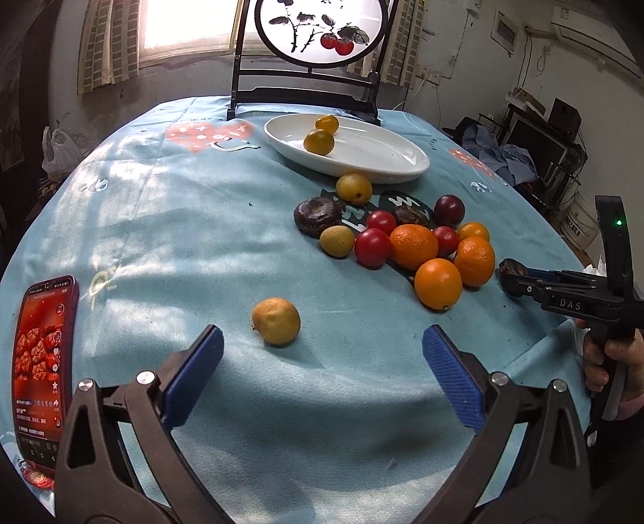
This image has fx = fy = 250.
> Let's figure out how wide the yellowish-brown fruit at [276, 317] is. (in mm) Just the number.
28
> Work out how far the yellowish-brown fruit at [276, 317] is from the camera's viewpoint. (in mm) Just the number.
130
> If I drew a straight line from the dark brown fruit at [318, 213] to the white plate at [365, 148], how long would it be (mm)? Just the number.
248
